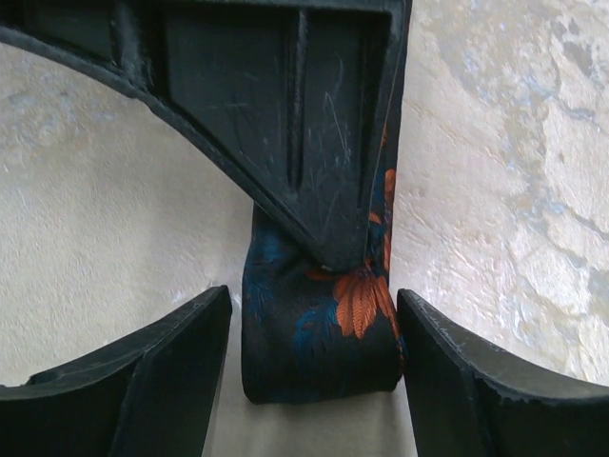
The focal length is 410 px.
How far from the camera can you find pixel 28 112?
17.4 centimetres

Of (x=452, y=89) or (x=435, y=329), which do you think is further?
(x=452, y=89)

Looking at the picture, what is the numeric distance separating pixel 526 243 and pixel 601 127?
3.17 inches

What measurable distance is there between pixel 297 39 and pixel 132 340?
3.03 inches

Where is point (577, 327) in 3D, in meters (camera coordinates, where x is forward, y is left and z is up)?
(0.162, -0.113, -0.041)

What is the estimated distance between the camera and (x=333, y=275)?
0.122 metres

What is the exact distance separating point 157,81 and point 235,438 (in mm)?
116

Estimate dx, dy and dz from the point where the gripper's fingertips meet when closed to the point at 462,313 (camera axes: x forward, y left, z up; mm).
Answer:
(13, -61, -9)

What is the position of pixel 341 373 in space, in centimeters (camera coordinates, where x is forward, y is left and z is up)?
(12.0, -1.1, -4.2)

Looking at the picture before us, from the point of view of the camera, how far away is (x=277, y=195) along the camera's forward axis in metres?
0.101

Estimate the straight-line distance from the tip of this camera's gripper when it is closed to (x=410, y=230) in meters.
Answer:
0.053

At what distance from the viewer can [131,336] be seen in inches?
3.98

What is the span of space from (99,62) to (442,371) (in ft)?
0.327

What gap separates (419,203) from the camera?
17.5cm

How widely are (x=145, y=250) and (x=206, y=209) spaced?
0.090 ft

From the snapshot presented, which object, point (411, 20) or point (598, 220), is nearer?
point (598, 220)

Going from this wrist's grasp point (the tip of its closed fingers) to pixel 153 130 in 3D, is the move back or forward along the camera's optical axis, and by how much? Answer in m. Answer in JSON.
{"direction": "forward", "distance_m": 0.027}

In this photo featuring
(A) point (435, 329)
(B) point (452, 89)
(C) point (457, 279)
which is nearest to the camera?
(A) point (435, 329)

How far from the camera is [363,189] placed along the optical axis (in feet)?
0.331

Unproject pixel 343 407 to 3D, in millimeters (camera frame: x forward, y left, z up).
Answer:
(148, -14, -65)

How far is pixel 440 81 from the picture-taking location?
0.640 ft

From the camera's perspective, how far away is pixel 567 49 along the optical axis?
0.208 metres

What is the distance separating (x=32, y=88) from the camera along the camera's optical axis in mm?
178

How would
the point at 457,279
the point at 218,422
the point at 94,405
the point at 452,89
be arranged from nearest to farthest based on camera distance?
the point at 94,405 < the point at 218,422 < the point at 457,279 < the point at 452,89

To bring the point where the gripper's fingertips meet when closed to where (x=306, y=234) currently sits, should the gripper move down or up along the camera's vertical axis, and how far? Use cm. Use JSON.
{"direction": "up", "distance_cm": 2.3}

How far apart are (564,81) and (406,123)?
9.2 cm
